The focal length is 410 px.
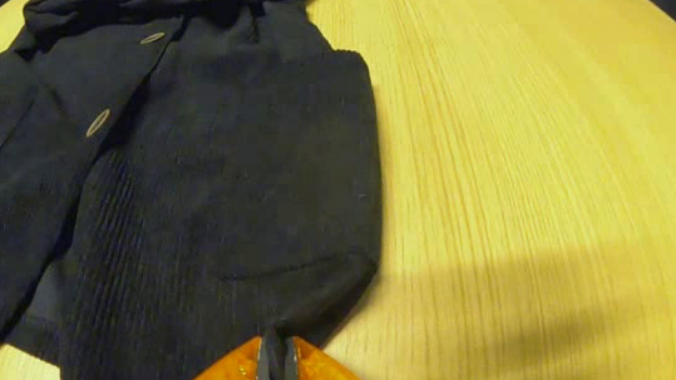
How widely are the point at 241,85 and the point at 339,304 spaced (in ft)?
0.540

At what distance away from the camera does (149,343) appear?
0.459ft

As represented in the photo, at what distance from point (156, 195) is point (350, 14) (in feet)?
0.856

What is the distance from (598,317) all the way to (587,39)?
1.102 ft

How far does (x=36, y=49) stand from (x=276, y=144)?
28.5cm

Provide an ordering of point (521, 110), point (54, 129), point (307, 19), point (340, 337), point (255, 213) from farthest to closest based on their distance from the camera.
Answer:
1. point (307, 19)
2. point (521, 110)
3. point (54, 129)
4. point (255, 213)
5. point (340, 337)

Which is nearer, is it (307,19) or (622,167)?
(622,167)

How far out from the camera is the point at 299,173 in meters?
0.196

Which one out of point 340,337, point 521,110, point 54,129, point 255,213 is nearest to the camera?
point 340,337

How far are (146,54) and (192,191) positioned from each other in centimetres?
15.0

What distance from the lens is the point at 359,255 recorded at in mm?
168

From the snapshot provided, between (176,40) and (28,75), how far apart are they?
0.134m

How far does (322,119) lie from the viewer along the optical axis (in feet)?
0.719

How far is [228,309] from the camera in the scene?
0.153 m

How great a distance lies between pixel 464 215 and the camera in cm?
19.6

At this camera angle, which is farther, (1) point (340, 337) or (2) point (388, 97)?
(2) point (388, 97)

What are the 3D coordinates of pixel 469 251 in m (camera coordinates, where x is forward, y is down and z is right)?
(0.182, 0.031, 0.062)

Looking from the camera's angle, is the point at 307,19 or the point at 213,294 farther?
the point at 307,19

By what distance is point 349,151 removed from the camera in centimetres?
20.4

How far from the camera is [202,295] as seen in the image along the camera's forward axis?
6.16 inches

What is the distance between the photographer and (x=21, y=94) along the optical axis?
0.796 ft

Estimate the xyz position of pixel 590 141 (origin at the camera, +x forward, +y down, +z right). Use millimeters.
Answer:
(238, -39, 170)

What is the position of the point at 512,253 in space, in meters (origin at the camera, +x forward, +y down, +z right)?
(0.181, 0.032, 0.083)
